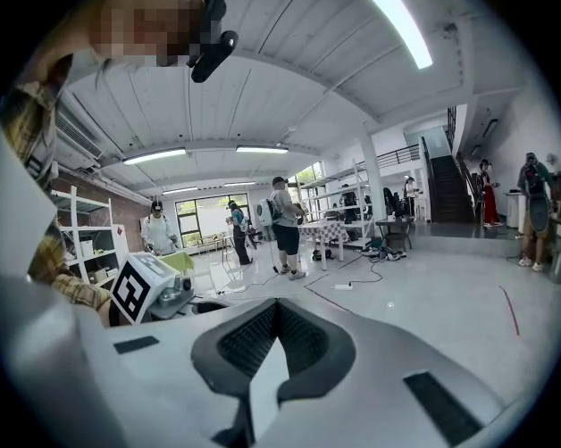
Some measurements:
**How far back from the lens is the white pillar? I need it in metres. Reply in plain English. Write 'n/a' for anything that's not in the picture.**
It's about 2.54 m away.

